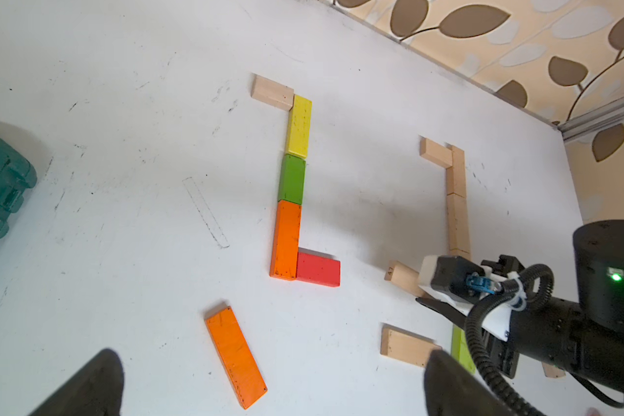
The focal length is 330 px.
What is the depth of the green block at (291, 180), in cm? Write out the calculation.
Physical span: about 6.0 cm
Edges: (289, 201), (294, 155)
Span in pixels = sqrt((294 - 289)^2 + (201 - 155)^2) = 46 px
Depth = focal length * physical span / span in pixels = 330 * 6.0 / 46 = 43.0 cm
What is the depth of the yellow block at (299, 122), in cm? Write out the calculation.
Physical span: about 8.7 cm
Edges: (296, 156), (302, 97)
Span in pixels = sqrt((302 - 296)^2 + (156 - 97)^2) = 59 px
Depth = focal length * physical span / span in pixels = 330 * 8.7 / 59 = 48.7 cm
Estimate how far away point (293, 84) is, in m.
0.49
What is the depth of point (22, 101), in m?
0.34
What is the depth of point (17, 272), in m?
0.29
